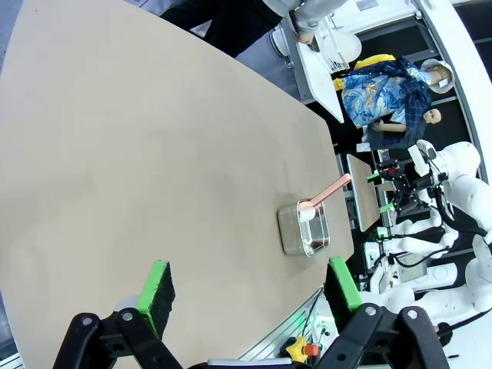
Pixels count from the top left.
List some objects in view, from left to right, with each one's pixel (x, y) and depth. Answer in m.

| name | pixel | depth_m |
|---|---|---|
| metal container | [298, 237] | 0.571 |
| pink handled brush | [307, 209] | 0.620 |
| blue patterned shirt | [368, 98] | 1.748 |
| white bucket hat | [427, 65] | 1.546 |
| mannequin | [437, 74] | 1.490 |

